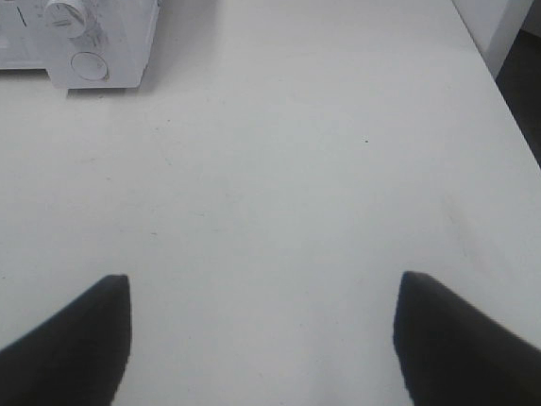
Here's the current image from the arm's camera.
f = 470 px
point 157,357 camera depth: 34.8 cm
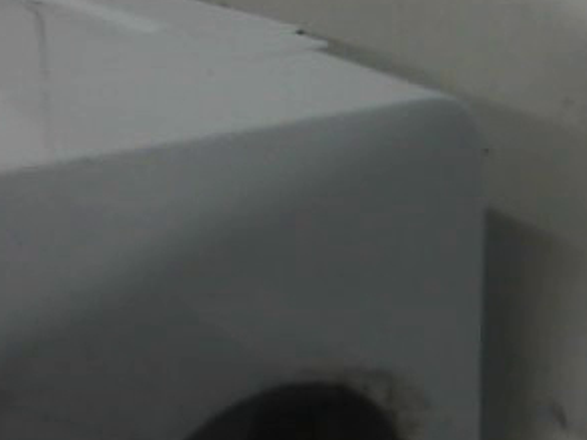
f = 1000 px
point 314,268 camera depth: 9.9 cm
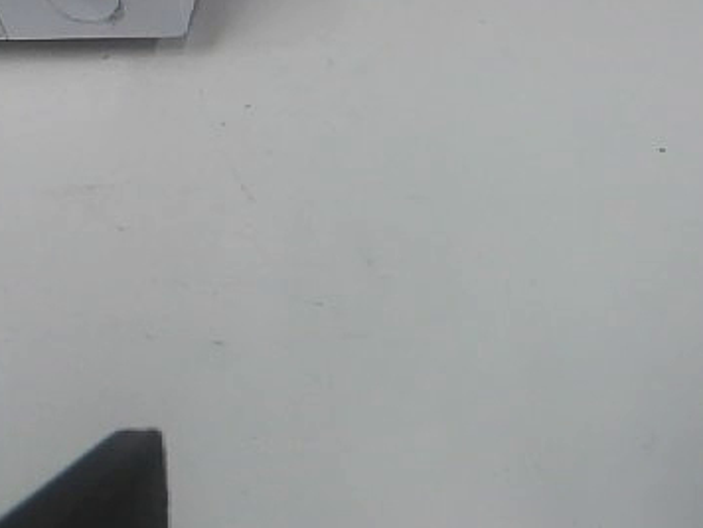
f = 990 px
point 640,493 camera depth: 36.1 cm
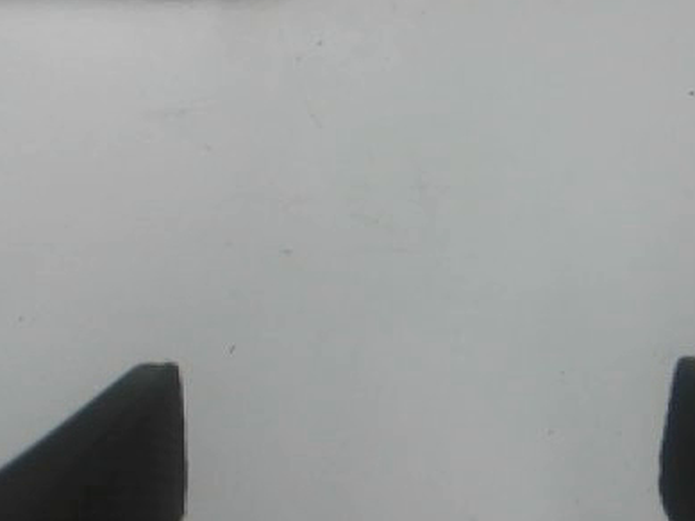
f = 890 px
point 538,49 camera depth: 49.5 cm
